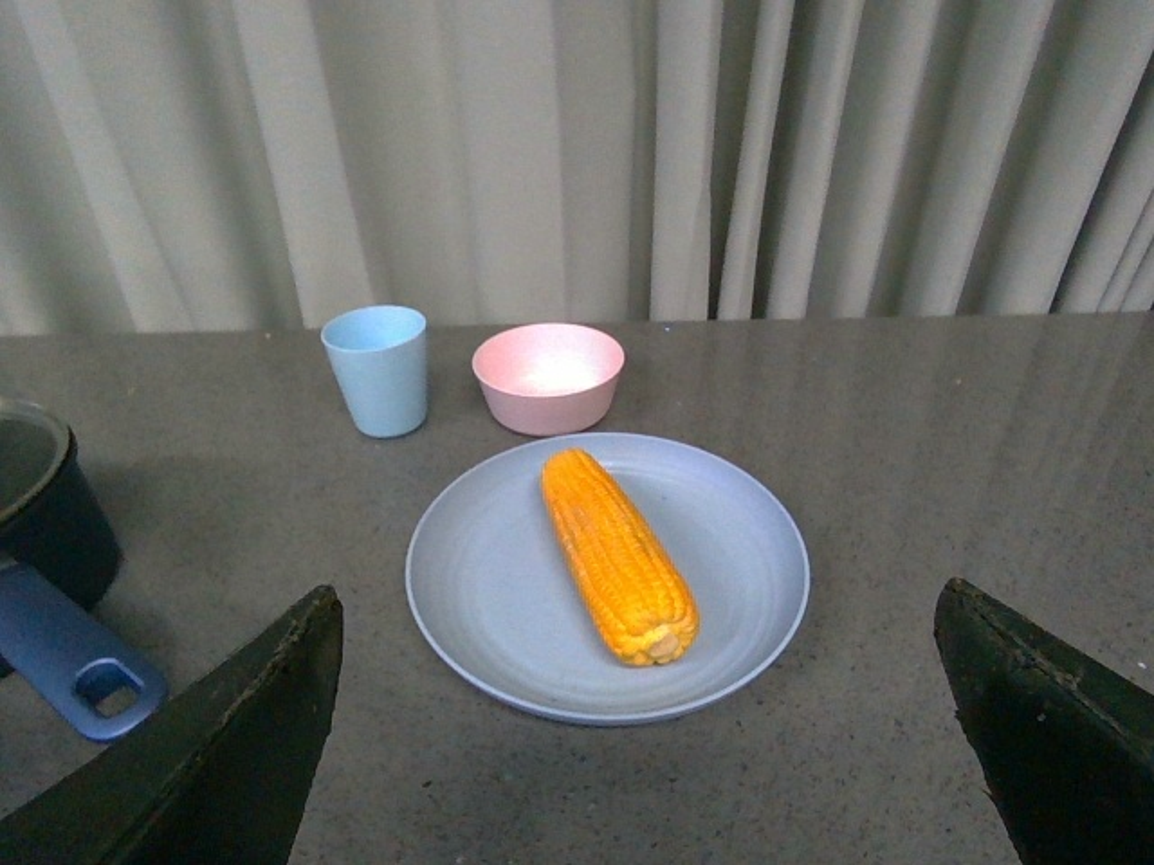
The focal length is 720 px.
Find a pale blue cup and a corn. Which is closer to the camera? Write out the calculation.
Pale blue cup: at (366, 332), depth ~ 55.7 cm
Corn: at (639, 602), depth ~ 34.7 cm
Compare the depths: 34.7 < 55.7
Closer to the camera: corn
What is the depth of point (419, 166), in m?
0.671
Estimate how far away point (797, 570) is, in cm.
39.0
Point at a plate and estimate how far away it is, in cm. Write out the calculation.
Position in the image: (494, 602)
Edges: (406, 579), (808, 579)
Size in the image = 808 - 406 = 402 px
Real size ~ 21.6 cm
Depth = focal length * real size / size in the image = 720 * 21.6 / 402 = 38.7 cm
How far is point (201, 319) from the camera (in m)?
0.723
